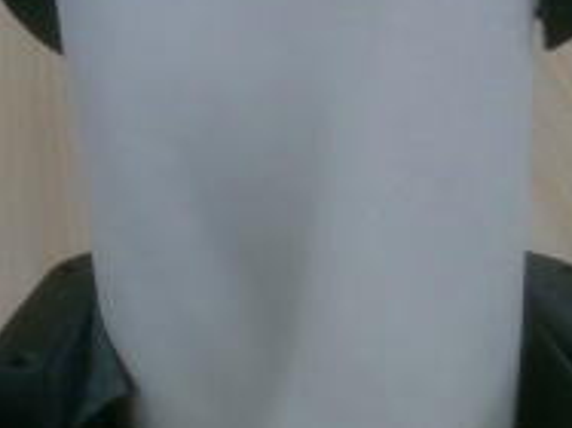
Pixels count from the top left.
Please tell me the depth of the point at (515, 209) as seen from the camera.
6.7 cm
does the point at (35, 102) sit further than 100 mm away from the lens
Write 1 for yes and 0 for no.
1
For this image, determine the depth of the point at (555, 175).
18.2 cm
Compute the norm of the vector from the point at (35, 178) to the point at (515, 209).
14.2 cm
